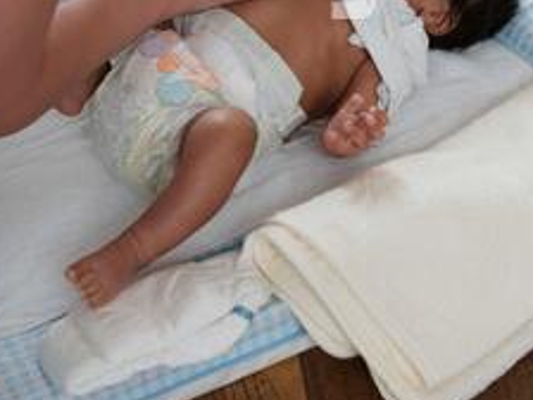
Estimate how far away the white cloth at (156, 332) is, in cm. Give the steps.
Opposite edges: (40, 356), (271, 290)
Real span ≈ 20.5 cm
Span in the image = sqrt((271 - 40)^2 + (356 - 290)^2) = 240 px
Focal length ≈ 1540 px
Distance = focal length * real span / span in the image = 1540 * 20.5 / 240 = 131.5 cm
